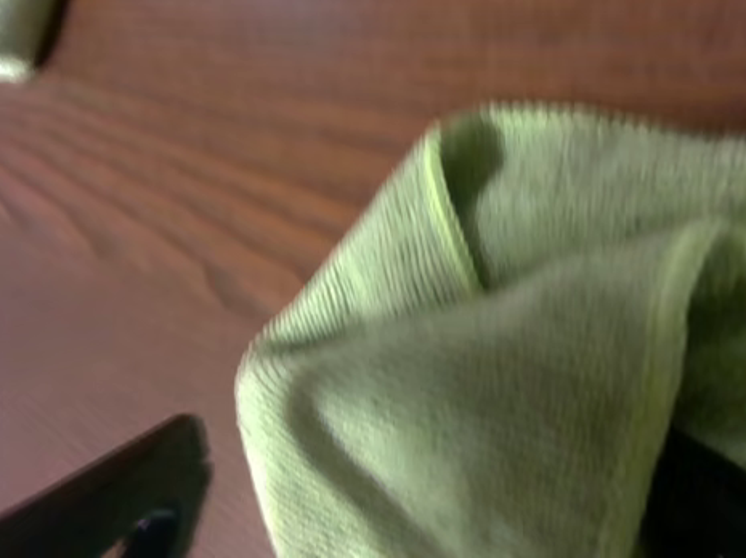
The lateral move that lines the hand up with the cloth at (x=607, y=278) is 0.03 meters to the right.
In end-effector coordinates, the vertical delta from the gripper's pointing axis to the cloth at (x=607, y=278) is 0.03 meters up.
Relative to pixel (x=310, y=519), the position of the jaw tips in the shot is higher.
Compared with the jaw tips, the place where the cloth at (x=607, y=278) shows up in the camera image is higher.
